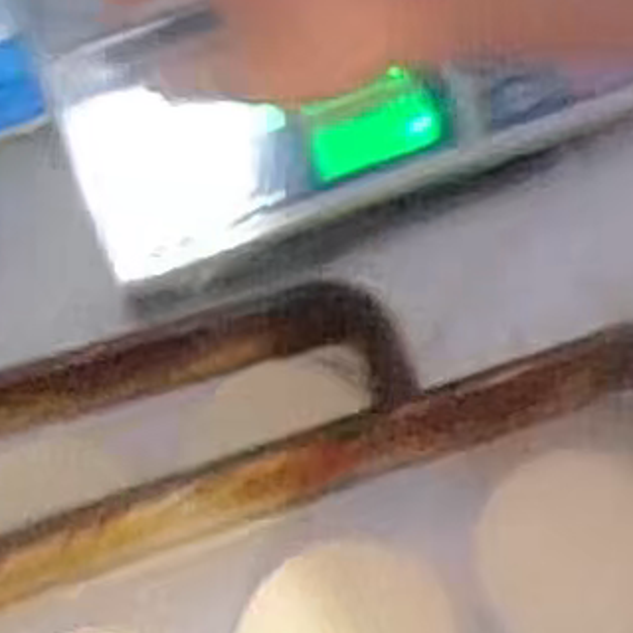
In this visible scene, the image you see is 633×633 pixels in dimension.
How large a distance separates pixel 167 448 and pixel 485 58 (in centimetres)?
28.4

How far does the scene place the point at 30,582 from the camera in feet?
1.987

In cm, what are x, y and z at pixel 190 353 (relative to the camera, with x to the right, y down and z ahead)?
(-6.6, 1.9, 74.4)

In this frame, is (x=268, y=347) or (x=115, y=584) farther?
(x=268, y=347)

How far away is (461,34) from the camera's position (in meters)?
0.570

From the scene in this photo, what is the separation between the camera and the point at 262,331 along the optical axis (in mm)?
750

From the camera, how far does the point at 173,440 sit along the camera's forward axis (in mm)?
743

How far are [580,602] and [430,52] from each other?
0.240m

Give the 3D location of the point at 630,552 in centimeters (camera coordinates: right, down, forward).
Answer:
(13.4, 10.1, 59.6)

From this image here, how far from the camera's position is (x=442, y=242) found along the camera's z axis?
2.492ft

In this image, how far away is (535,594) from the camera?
597mm

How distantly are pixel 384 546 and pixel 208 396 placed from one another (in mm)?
172

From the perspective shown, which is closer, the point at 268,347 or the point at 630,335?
the point at 630,335

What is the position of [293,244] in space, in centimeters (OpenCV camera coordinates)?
(-1.2, -3.8, 74.0)

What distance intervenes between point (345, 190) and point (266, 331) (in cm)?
8.6

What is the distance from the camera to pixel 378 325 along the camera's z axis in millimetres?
764

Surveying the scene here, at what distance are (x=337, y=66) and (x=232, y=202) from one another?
155 mm

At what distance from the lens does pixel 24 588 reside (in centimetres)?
60.5

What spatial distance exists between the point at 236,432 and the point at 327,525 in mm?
145

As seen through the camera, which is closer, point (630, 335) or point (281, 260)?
point (630, 335)

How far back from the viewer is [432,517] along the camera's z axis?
61.2cm
